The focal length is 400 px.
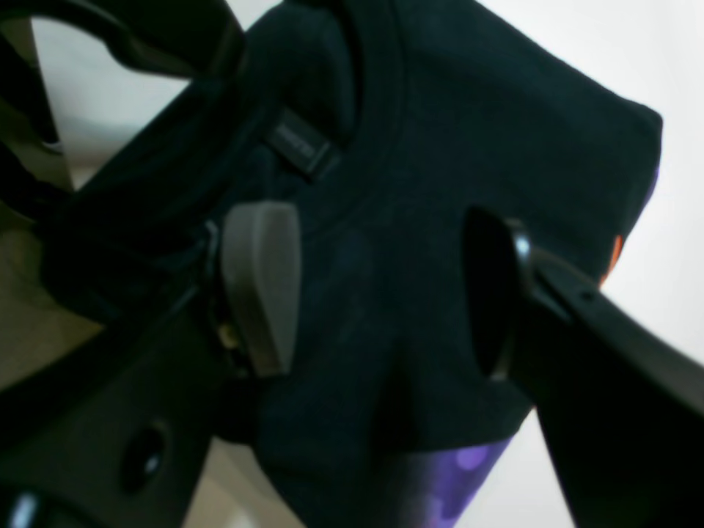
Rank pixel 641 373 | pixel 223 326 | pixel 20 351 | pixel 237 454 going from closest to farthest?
1. pixel 641 373
2. pixel 223 326
3. pixel 237 454
4. pixel 20 351

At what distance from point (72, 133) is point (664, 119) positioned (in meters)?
0.338

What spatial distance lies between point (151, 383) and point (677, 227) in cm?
24.9

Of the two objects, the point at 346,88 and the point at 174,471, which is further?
the point at 346,88

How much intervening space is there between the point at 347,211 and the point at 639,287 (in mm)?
153

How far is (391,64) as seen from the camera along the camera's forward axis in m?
0.202

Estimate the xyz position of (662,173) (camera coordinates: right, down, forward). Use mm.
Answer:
(173, -50, 211)

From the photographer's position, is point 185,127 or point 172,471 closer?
point 172,471

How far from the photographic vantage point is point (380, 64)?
0.203 metres

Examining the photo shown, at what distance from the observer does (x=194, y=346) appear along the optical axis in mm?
80

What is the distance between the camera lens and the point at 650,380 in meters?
0.053

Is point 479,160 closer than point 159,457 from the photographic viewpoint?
No

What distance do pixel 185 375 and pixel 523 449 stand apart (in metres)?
0.160

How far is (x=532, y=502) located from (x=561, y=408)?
13.0cm

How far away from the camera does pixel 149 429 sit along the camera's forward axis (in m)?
0.067

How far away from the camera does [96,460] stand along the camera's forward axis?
0.057m

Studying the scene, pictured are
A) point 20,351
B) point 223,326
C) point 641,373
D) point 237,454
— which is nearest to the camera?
point 641,373

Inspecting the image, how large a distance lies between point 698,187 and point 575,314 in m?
0.211

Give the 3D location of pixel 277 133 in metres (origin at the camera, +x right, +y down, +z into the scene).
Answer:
(-0.037, -0.066, 0.206)

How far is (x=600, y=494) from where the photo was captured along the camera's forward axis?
0.207 feet

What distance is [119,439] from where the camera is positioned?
0.061 meters

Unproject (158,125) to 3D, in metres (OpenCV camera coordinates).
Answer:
(-0.097, -0.070, 0.209)

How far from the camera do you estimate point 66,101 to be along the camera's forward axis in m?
0.240
